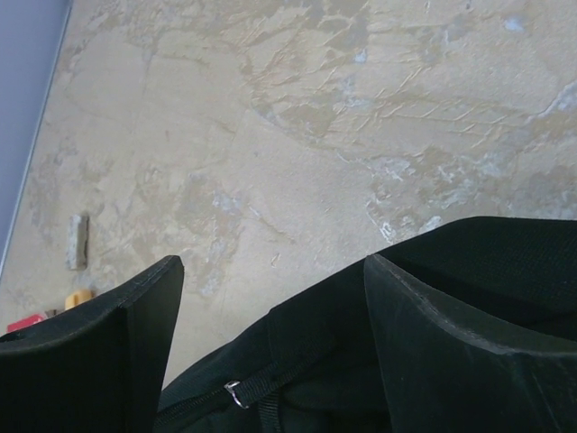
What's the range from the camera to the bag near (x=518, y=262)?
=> 13.7 cm
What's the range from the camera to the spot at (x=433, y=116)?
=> 19.6 cm
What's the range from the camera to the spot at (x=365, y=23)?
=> 22.7 cm
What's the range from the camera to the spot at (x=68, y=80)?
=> 46.4 cm
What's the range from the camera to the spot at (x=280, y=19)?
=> 26.8 cm
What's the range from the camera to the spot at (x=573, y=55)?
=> 16.5 cm
